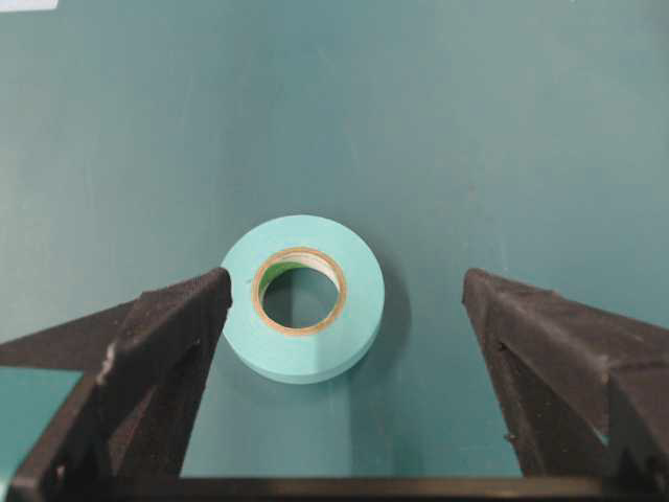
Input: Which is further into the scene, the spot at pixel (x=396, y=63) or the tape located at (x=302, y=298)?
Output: spot at pixel (x=396, y=63)
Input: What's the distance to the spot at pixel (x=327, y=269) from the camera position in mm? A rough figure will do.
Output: 219
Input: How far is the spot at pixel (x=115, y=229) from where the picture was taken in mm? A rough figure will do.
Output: 235
